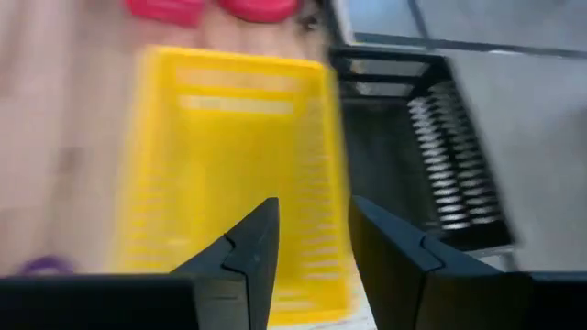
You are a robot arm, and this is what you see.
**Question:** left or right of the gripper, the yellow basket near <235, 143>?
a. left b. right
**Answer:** a

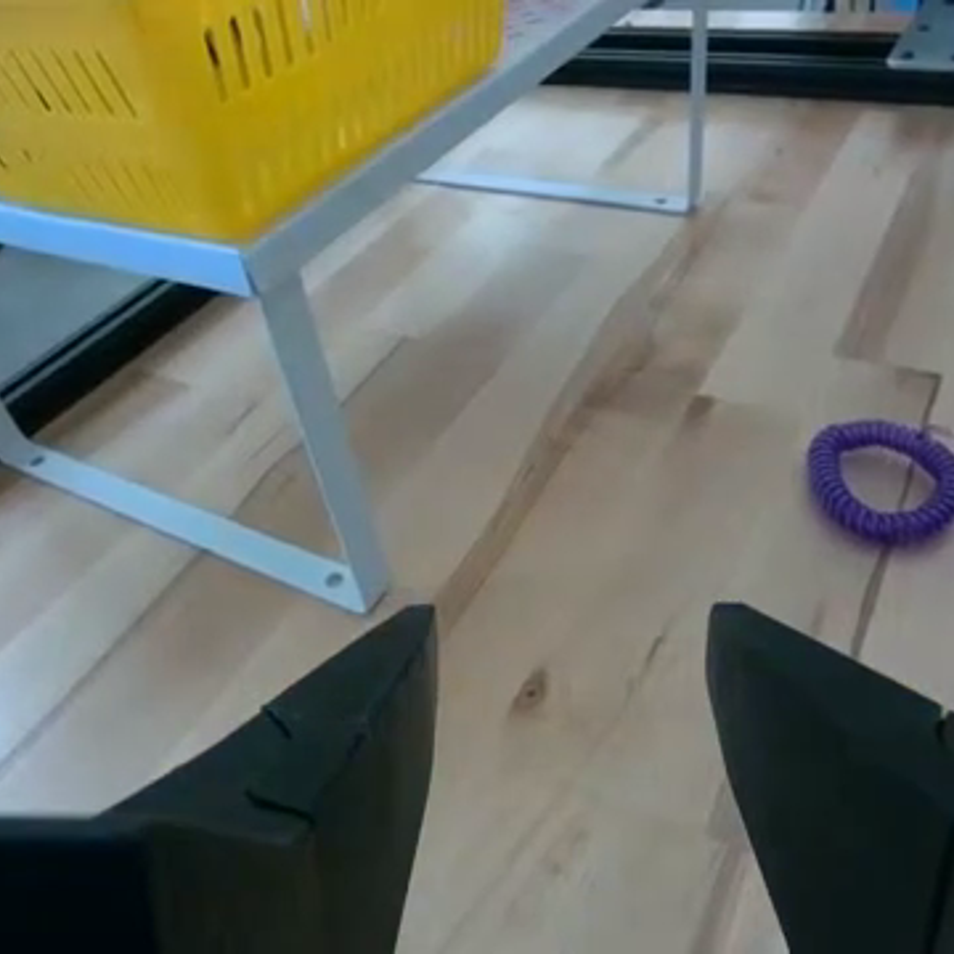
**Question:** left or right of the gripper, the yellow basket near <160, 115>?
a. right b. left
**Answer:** b

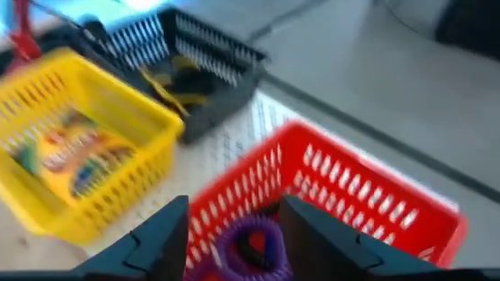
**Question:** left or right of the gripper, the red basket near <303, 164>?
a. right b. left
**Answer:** a

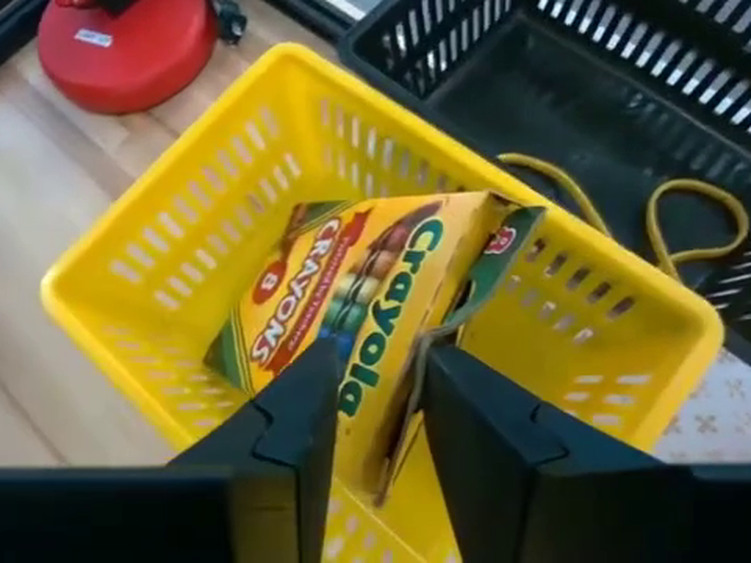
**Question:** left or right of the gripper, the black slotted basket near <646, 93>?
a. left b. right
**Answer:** b

